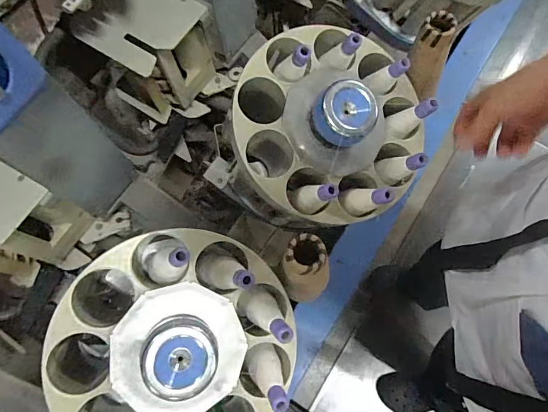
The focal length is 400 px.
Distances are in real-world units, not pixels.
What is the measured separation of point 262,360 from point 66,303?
22.0 centimetres

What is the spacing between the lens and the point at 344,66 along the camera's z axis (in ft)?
1.676

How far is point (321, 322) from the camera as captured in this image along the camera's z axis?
0.958 metres

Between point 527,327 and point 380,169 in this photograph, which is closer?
point 527,327

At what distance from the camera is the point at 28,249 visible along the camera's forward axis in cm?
55.4

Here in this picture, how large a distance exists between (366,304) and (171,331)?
0.906 meters

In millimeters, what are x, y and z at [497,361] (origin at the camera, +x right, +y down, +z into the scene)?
(250, 174, 434)

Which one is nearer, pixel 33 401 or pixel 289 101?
pixel 289 101

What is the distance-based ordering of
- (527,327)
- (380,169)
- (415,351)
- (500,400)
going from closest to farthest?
(527,327) → (500,400) → (380,169) → (415,351)

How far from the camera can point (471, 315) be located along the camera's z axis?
48.8 centimetres

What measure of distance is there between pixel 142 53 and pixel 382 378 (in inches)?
41.06

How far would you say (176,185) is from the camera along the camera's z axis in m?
0.925

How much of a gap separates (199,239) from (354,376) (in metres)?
0.916

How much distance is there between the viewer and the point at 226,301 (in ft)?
1.443

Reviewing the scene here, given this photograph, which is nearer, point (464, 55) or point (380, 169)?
point (380, 169)

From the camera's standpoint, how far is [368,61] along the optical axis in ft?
1.746

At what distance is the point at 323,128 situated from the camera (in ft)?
1.548

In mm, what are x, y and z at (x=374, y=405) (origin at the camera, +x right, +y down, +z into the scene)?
(290, 571, 1131)

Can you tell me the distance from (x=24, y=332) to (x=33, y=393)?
11.8cm

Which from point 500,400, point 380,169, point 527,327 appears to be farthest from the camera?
point 380,169

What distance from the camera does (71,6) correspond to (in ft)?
1.586

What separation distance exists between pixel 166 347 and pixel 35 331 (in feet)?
1.298

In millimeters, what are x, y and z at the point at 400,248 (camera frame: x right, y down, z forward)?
(394, 131, 1219)
